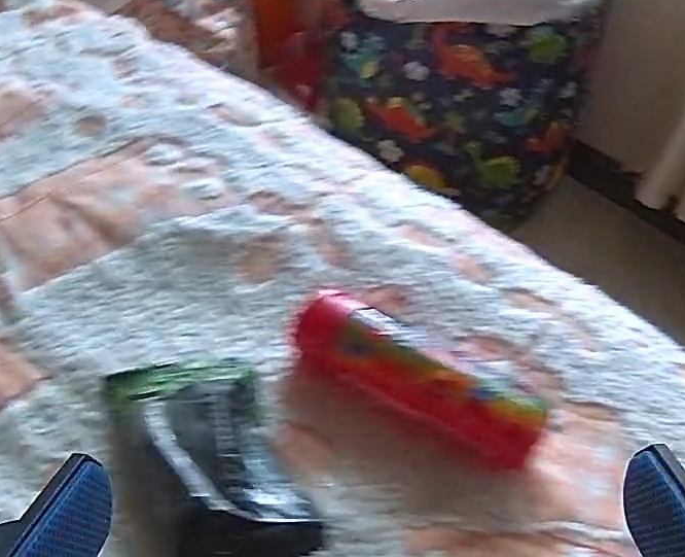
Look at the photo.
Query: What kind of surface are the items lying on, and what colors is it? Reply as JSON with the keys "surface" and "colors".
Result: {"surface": "textured fabric cover", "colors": ["white", "peach"]}
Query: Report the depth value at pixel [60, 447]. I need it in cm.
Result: 18.0 centimetres
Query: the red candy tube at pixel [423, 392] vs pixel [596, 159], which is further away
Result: pixel [596, 159]
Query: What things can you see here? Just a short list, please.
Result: Red tube, black-and-green packet, patterned fabric cover, dinosaur-print bin, curtain
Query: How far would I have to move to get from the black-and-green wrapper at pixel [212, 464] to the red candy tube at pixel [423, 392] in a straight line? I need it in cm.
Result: 7.4 centimetres
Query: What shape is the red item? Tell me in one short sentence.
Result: It is a long cylinder.
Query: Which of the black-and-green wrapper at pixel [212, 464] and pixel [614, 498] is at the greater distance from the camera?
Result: pixel [614, 498]
